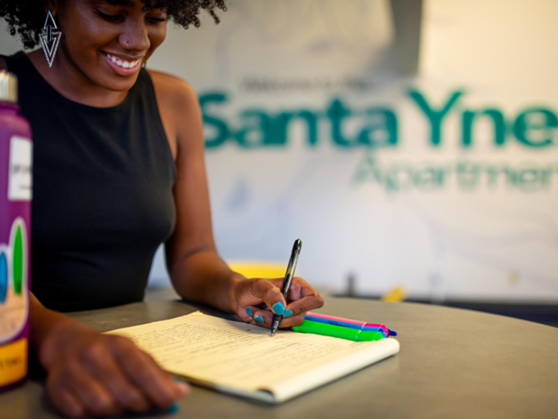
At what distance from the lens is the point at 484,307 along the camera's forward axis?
12.3ft

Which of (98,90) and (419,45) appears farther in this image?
(419,45)

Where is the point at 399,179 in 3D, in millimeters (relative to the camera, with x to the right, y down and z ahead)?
(833, -204, 3874)

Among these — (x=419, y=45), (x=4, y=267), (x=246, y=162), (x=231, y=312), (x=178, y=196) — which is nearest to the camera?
(x=4, y=267)

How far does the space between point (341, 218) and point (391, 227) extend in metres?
0.35

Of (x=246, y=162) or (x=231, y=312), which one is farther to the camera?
(x=246, y=162)

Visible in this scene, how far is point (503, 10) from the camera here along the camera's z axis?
376 cm

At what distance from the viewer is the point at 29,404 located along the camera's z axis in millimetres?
548

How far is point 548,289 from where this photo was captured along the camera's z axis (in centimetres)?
373

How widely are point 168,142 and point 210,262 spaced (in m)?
0.31

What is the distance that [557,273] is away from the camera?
3723 mm

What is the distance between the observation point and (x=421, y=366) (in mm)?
700

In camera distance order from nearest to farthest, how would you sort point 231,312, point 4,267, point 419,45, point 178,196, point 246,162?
point 4,267 < point 231,312 < point 178,196 < point 419,45 < point 246,162

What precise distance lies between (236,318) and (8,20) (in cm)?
84

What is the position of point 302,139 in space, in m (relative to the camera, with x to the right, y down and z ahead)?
(0.16, -0.49, 3.99)

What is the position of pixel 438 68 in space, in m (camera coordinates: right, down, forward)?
(1.09, -0.96, 3.84)

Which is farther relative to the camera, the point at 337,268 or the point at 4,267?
the point at 337,268

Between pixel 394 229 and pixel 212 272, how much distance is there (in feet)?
9.43

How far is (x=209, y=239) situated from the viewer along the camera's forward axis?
53.4 inches

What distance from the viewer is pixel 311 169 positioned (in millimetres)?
3974

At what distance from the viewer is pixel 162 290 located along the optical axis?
3.46 m

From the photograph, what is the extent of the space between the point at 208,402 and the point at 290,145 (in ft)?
11.5

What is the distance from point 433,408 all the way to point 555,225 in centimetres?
360
